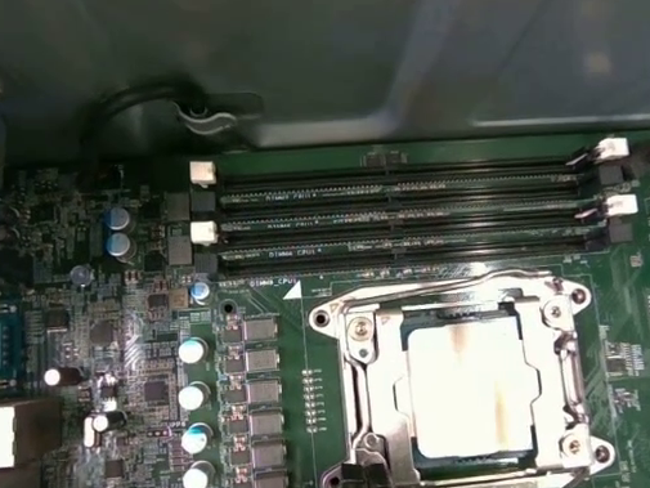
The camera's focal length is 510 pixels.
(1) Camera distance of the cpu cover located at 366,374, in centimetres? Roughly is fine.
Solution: 17 cm from the camera.
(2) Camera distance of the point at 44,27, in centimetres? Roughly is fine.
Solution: 12 cm from the camera.
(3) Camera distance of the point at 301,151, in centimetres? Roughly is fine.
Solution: 19 cm from the camera.
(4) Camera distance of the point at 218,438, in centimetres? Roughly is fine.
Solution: 17 cm from the camera.
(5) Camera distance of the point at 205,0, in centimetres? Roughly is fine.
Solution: 12 cm from the camera.
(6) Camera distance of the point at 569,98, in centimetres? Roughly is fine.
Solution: 17 cm from the camera.
